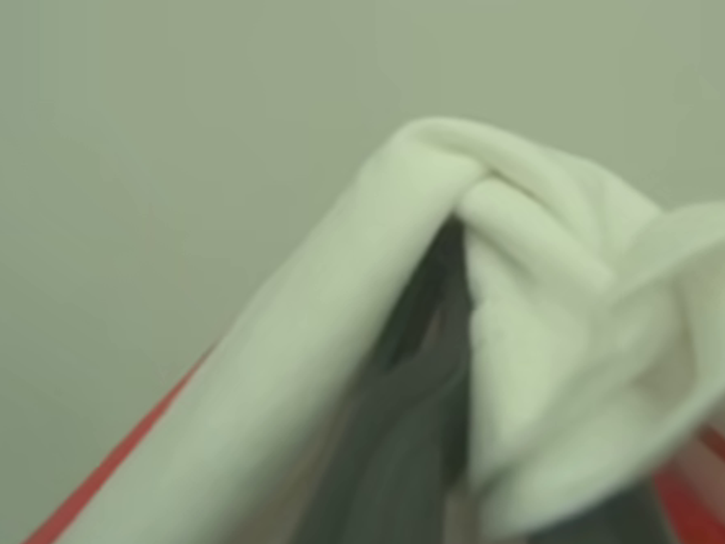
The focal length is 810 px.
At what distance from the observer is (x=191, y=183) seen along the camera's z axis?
1.894 feet

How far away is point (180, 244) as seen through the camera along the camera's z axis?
596mm

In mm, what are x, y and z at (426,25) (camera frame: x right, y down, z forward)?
(41, -156, 505)

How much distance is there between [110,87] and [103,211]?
0.087 metres

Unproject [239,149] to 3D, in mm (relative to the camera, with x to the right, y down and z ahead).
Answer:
(-79, -83, 562)

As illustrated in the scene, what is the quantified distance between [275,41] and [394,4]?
8.1 cm

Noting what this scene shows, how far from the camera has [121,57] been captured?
0.553 m

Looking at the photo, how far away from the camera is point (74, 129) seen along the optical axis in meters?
0.579

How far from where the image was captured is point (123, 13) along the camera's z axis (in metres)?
0.541

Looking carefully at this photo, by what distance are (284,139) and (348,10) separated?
3.77 inches

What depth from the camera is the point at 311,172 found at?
1.832 ft

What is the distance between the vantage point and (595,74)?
49.5 cm

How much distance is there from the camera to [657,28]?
1.561 feet

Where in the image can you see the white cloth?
[616, 299]

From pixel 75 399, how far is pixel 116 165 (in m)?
0.187
